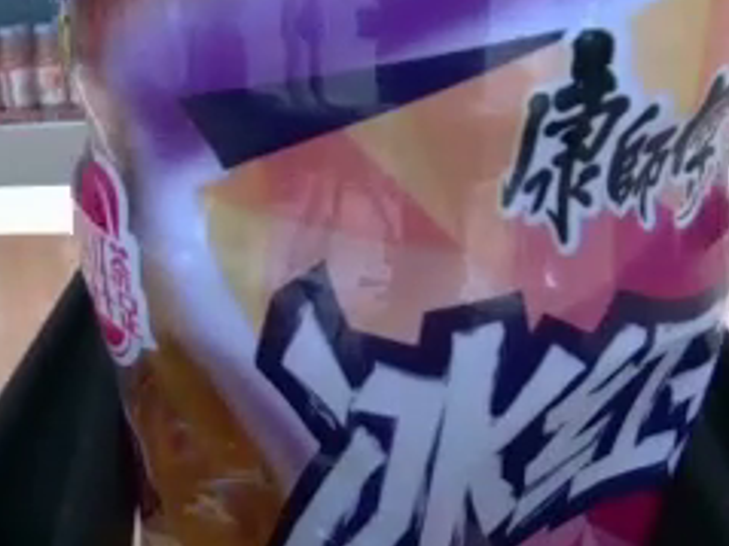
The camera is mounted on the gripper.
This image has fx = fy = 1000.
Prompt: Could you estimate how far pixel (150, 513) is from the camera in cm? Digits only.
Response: 9.3

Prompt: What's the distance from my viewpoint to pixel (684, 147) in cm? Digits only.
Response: 7.4

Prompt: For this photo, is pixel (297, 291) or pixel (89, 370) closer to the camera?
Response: pixel (297, 291)

